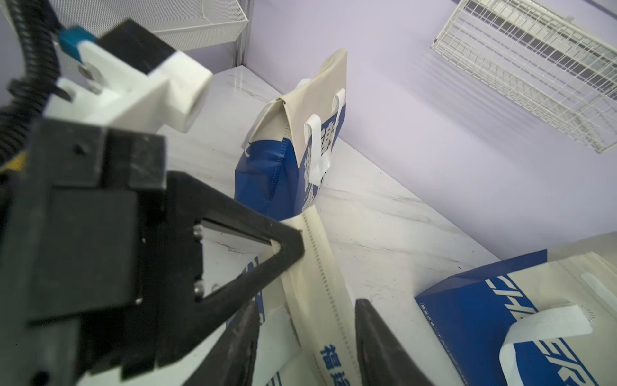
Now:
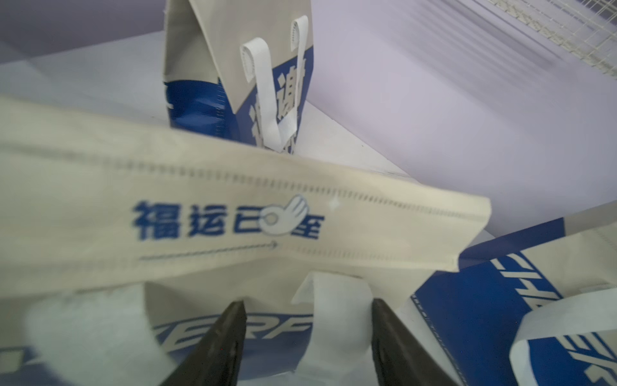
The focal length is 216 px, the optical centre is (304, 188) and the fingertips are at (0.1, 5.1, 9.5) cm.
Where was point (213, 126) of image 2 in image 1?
[274, 168]
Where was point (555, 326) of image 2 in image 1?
[531, 333]
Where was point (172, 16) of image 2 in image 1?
[270, 112]
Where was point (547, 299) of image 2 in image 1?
[527, 313]
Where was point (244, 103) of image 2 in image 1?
[303, 157]
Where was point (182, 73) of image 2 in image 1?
[261, 135]
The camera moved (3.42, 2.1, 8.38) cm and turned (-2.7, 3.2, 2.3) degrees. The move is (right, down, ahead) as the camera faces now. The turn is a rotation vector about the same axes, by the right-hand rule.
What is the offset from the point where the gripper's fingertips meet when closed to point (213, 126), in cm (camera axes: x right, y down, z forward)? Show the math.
Same point in image 1: (274, 168)
Lens distortion: small
Without the rotation = (274, 168) rotated by (2.7, -3.2, -2.3) degrees = (260, 159)
Parallax in x = 260 − 213 = 47 px
Pixels from centre = 260 − 304 = -44 px
Depth = (focal length × move right − pixels from centre × move ahead) / parallax = (216 × 3.42 − (-44) × 8.38) / 47 = (738.72 − (-368.72)) / 47 = 1107.44 / 47 = 23.6 cm
Right of the camera ≈ -9.9 cm
Down from the camera ≈ -6.3 cm
Offset = (right, down, depth) − fingertips = (-9.9, -6.3, 23.6) − (0.1, 5.1, 9.5) = (-10.0, -11.4, 14.1) cm
Between the fingers? no
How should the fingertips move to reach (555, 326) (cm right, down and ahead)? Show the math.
Same point in image 1: (531, 333)
Lens distortion: small
Without the rotation = (531, 333) rotated by (2.7, -3.2, -2.3) degrees = (506, 303)
Parallax in x = 506 − 555 = -49 px
Pixels from centre = 506 − 304 = 202 px
Depth = (focal length × move right − pixels from centre × move ahead) / parallax = (216 × 3.42 − 202 × 8.38) / (-49) = (738.72 − 1692.76) / (-49) = -954.04 / (-49) = 19.5 cm
Right of the camera ≈ 22.6 cm
Down from the camera ≈ 11.7 cm
Offset = (right, down, depth) − fingertips = (22.6, 11.7, 19.5) − (0.1, 5.1, 9.5) = (22.5, 6.6, 10.0) cm
Between the fingers? no
